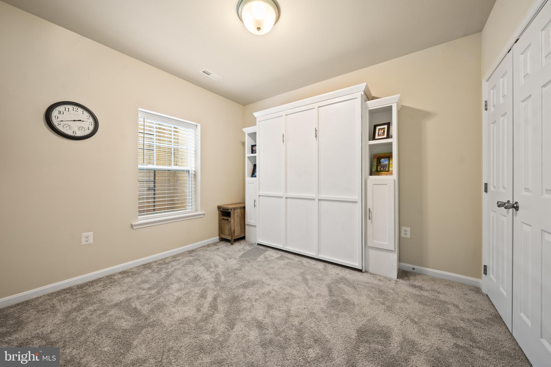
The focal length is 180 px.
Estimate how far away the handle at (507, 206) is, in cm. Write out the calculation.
Edge pixels: (496, 202), (519, 206)
Actual size ~ 16.3 cm
Size in pixels = sqrt((519 - 496)**2 + (206 - 202)**2) = 23 px
Distance from the camera = focal length * actual size / size in pixels = 180 * 16.3 / 23 = 127.6 cm
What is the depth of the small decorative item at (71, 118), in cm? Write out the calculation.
Edge pixels: (45, 119), (97, 120)
Actual size ~ 54.5 cm
Size in pixels = sqrt((97 - 45)**2 + (120 - 119)**2) = 52 px
Distance from the camera = focal length * actual size / size in pixels = 180 * 54.5 / 52 = 188.7 cm
